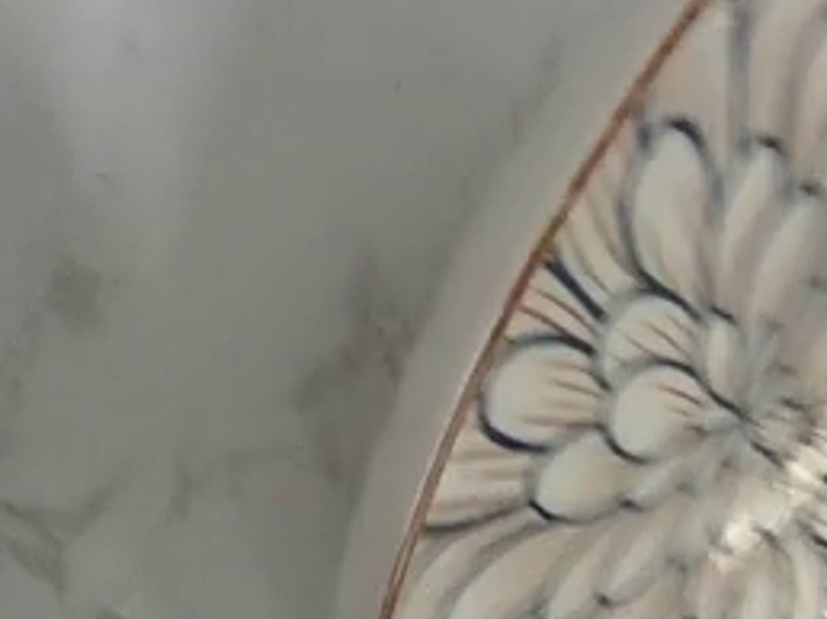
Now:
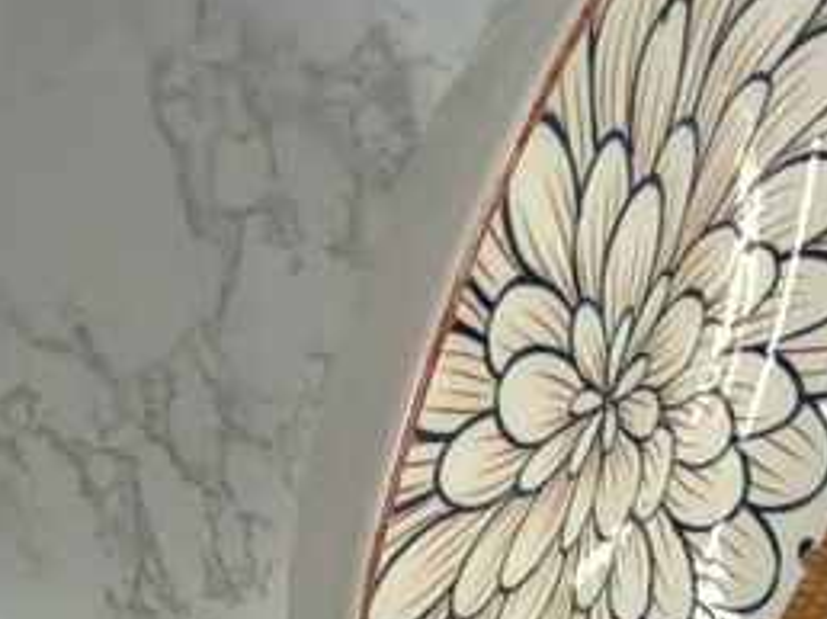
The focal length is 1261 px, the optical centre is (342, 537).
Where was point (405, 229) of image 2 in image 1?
moved
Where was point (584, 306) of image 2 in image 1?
moved
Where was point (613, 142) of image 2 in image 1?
moved
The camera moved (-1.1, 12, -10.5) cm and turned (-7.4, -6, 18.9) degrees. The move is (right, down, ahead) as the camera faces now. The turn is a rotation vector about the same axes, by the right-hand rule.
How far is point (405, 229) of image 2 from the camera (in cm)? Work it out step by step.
In image 1: it moved, so can't triangulate
Depth by eye ~ 12.0 cm
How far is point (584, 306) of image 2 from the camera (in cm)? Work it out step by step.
In image 1: it moved, so can't triangulate
Depth by eye ~ 18.9 cm
